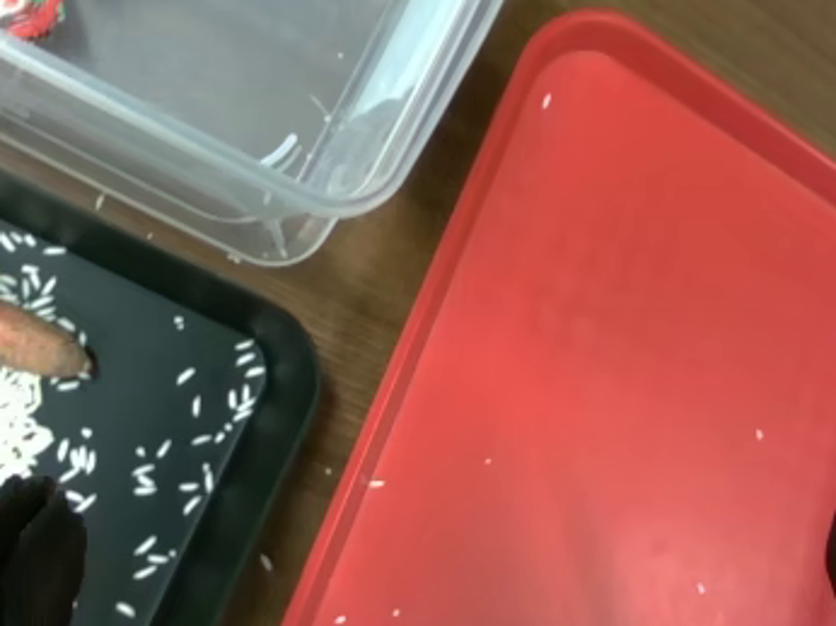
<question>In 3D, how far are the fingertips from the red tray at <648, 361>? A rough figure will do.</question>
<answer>I estimate 0.27 metres.</answer>
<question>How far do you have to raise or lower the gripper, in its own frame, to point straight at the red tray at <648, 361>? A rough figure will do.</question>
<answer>Move the gripper 0.13 metres down.</answer>
